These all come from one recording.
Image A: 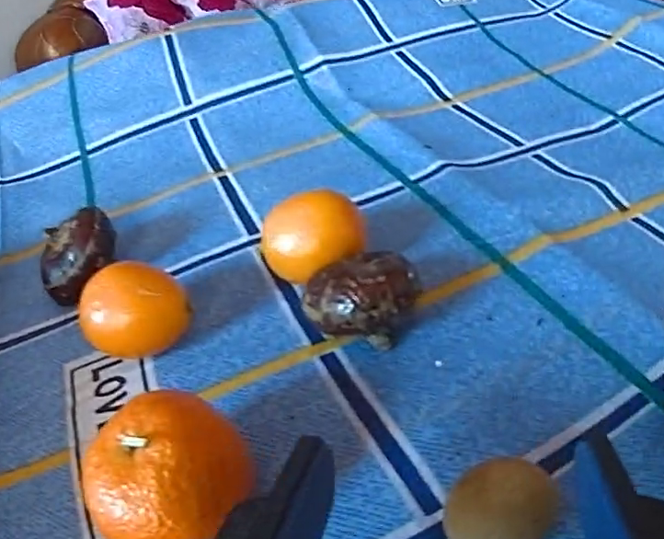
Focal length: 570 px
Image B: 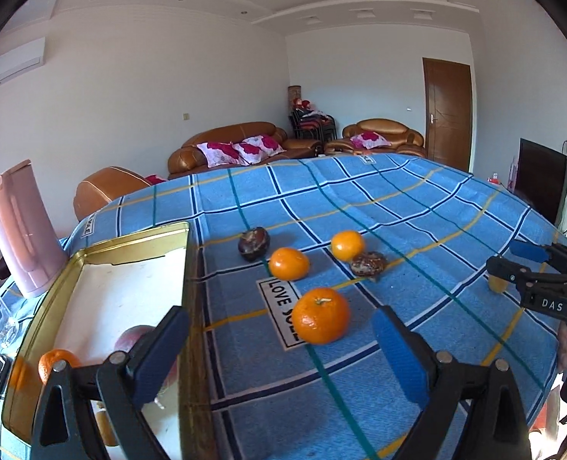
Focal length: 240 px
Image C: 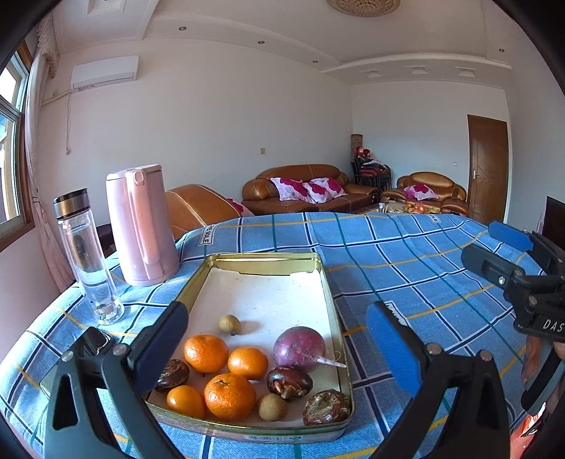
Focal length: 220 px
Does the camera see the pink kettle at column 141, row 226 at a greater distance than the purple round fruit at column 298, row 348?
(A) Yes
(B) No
(A)
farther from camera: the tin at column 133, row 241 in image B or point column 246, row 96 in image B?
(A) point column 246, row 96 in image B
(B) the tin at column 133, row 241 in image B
(A)
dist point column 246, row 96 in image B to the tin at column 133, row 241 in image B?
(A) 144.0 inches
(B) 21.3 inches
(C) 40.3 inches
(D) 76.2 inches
(A)
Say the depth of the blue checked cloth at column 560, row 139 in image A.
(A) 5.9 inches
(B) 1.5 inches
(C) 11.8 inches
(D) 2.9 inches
(C)
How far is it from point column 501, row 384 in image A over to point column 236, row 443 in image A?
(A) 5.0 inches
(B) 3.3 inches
(B)
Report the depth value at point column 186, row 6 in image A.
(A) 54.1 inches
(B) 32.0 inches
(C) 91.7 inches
(C)
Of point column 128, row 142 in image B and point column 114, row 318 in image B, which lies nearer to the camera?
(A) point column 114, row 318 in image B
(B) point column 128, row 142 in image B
(A)
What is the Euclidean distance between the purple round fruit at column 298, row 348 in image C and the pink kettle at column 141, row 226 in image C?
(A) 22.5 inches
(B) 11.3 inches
(B)
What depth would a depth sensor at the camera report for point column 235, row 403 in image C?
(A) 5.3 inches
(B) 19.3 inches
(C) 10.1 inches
(A)
